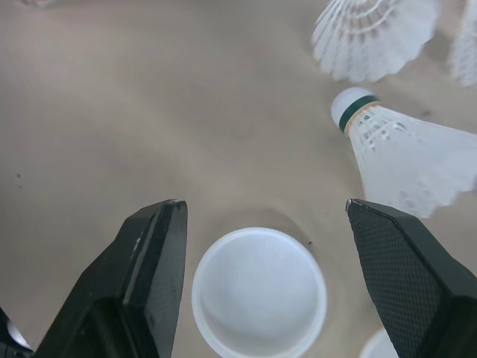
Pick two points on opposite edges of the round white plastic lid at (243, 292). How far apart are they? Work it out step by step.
Physical size ≈ 7.1 cm
Edges: (192, 292), (326, 292)
Size in the image = 326 − 192 = 134 px
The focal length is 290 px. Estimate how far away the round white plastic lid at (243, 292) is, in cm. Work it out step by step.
Depth = focal length × physical size ÷ size in the image = 290 × 7.1 ÷ 134 = 15.4 cm
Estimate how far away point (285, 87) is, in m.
0.203
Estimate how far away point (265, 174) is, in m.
0.183
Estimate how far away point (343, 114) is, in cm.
18.4
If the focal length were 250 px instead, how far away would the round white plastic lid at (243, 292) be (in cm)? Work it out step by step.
Depth = focal length × physical size ÷ size in the image = 250 × 7.1 ÷ 134 = 13.2 cm
